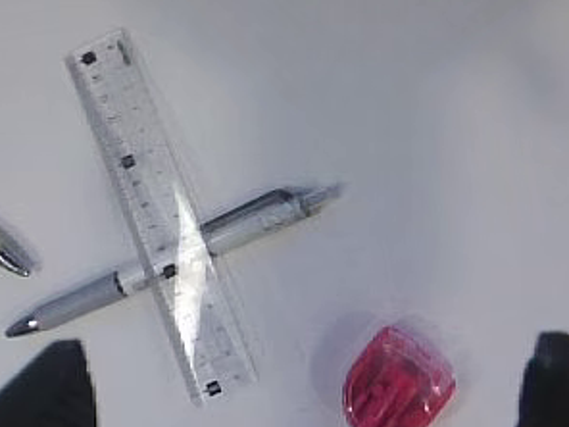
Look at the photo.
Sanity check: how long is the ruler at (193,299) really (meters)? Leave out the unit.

0.159

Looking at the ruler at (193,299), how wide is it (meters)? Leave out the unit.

0.028

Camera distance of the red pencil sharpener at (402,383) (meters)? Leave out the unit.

0.363

